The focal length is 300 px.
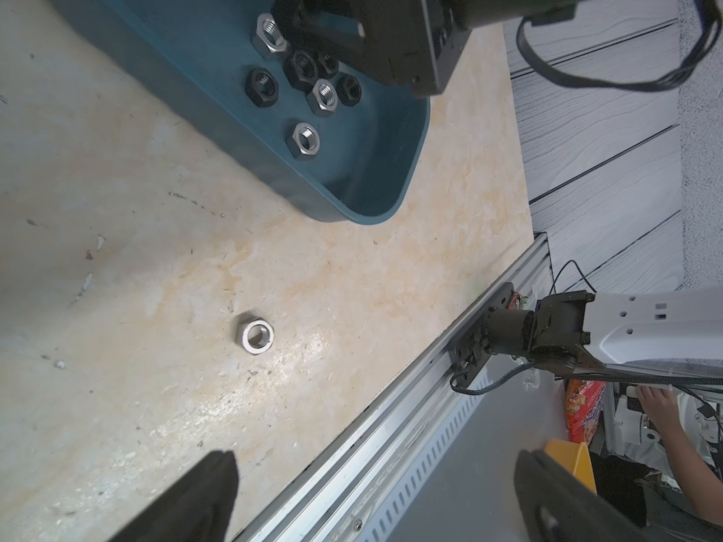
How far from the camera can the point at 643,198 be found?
0.566 metres

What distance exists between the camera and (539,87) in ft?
1.915

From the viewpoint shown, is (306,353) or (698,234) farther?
(698,234)

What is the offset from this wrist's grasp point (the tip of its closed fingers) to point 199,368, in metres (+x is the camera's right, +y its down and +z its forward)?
(-0.112, 0.008, 0.113)

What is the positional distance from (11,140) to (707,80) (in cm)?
77.6

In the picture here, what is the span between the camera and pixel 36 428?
156mm

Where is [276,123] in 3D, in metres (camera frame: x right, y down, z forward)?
(-0.067, -0.109, 0.247)

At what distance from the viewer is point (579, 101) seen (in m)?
0.558

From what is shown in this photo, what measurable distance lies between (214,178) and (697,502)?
1358 millimetres

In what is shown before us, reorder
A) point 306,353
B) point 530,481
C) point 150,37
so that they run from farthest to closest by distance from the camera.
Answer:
point 306,353, point 150,37, point 530,481

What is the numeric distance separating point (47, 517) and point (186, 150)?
20.7 centimetres

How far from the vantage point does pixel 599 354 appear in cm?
31.8

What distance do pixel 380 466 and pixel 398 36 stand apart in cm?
33.9

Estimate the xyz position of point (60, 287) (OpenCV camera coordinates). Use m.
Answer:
(-0.161, 0.009, 0.165)

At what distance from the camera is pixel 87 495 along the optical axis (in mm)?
166

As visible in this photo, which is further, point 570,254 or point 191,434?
point 570,254

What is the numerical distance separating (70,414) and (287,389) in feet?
0.426

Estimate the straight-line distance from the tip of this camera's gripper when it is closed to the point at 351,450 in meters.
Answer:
0.225

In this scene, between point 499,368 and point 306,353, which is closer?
point 306,353

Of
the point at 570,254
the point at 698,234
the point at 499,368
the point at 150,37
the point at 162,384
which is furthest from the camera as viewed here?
the point at 570,254

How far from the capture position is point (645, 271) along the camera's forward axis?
0.624 metres

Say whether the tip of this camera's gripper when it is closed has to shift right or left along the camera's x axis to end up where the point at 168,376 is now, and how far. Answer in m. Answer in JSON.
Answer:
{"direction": "left", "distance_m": 0.126}

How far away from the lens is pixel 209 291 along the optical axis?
21.2 centimetres

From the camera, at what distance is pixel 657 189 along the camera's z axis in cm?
54.7

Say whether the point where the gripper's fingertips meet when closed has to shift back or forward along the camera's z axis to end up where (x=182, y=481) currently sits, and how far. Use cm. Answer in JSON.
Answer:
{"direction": "back", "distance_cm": 1.9}

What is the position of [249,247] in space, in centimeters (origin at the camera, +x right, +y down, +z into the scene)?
(-8.4, -1.5, 23.2)

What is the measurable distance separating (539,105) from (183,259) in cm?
67.1
